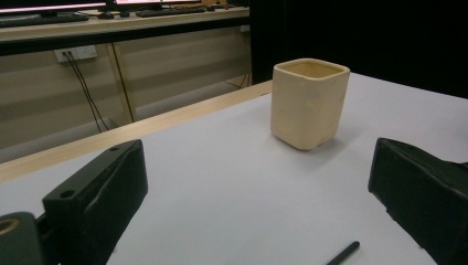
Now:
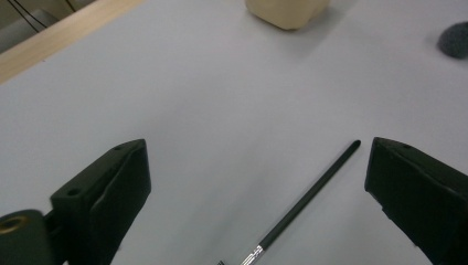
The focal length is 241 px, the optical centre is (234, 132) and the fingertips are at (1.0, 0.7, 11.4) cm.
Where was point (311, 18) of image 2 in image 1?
[320, 144]
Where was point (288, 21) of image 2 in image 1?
[302, 142]
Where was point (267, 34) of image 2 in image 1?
[285, 152]
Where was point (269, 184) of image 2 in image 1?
out of view
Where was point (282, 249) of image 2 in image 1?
out of view
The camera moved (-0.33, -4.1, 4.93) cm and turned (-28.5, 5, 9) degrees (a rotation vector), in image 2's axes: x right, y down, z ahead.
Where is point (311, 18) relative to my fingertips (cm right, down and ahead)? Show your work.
Match in image 1: (320, 144)
Lens distortion: small
Corrected for the turn = (320, 144) rotated by (28.5, -5, -9) degrees = (296, 4)
Disparity in x = 296 - 311 = -15 px
Pixels from centre = 296 - 234 = 62 px
Depth = (focal length × move right - pixels from centre × move ahead) / disparity = (241 × (-0.33) - 62 × 4.93) / (-15) = (-79.53 - 305.66) / (-15) = -385.19 / (-15) = 25.7 cm
Right of the camera ≈ 8.3 cm
Down from the camera ≈ -12.4 cm
From the fingertips = (right, down, depth) - fingertips = (8.3, -12.4, 25.7) - (1.0, 0.7, 11.4) = (7.3, -13.1, 14.3) cm
Is that point where the fingertips would close? no
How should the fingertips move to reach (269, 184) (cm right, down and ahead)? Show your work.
Match in image 1: out of view, so can't triangulate
Depth ≈ 18.4 cm
Right of the camera = (x - centre x) × depth / focal length = (269 - 234) × 18.4 / 241 = 2.7 cm
Down from the camera = (y - centre y) × depth / focal length = (184 - 132) × 18.4 / 241 = 4.0 cm
From the fingertips = (right, down, depth) - fingertips = (2.7, 4.0, 18.4) - (1.0, 0.7, 11.4) = (1.7, 3.3, 7.0) cm
Is that point where the fingertips would close? no
